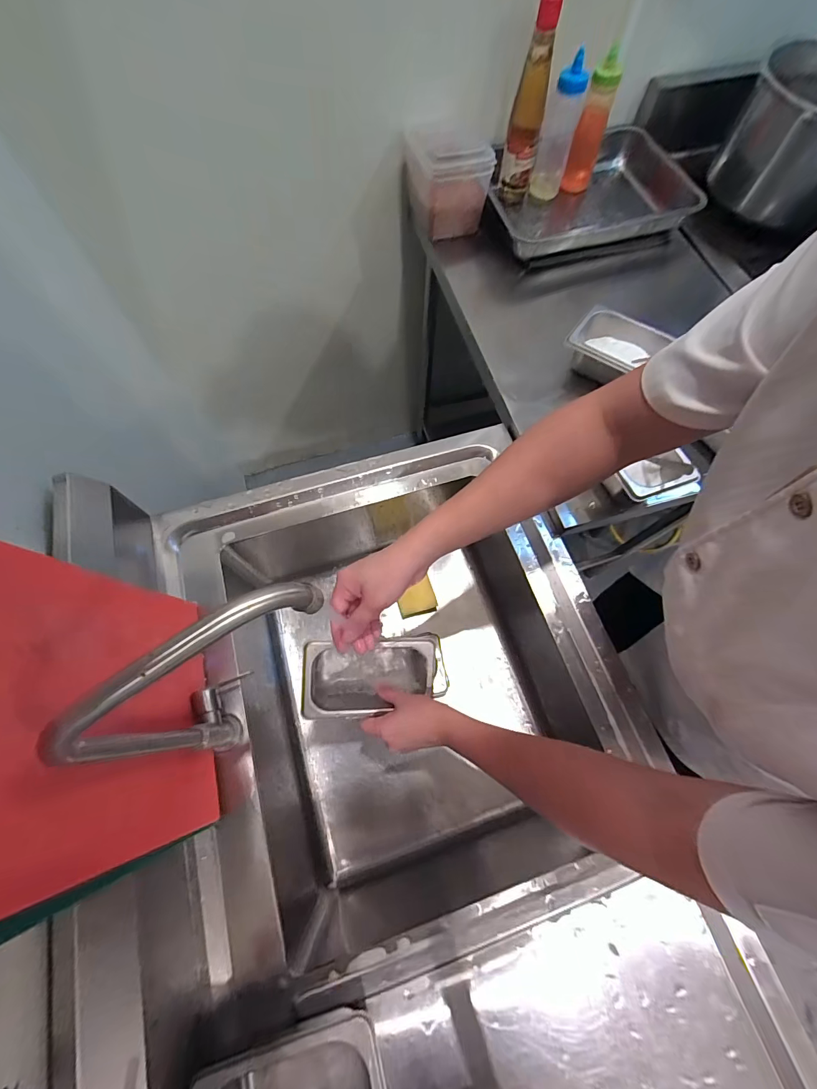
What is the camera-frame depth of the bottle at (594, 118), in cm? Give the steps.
Edges: (617, 42), (571, 194)
Physical size across the view ≈ 30.0 cm
Size in the image = √((617 − 571)² + (194 − 42)²) = 159 px
Focal length ≈ 400 px
Distance = focal length × physical size ÷ size in the image = 400 × 30.0 ÷ 159 = 75.5 cm
